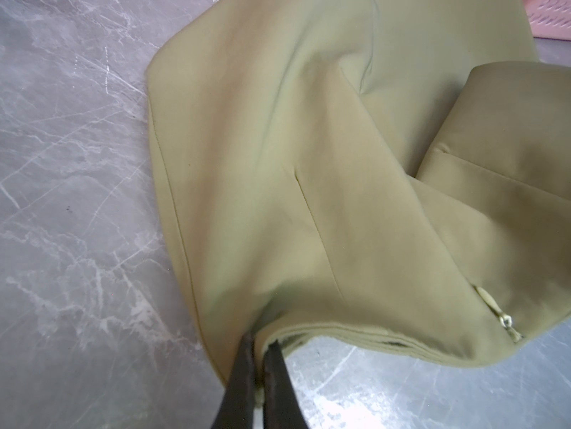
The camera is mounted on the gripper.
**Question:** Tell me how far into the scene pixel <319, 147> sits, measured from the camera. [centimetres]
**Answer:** 15.4

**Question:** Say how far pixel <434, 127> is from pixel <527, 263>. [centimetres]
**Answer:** 11.6

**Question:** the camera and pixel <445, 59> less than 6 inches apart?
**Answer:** no

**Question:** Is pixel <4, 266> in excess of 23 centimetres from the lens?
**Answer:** no

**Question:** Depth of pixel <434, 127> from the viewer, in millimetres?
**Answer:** 212

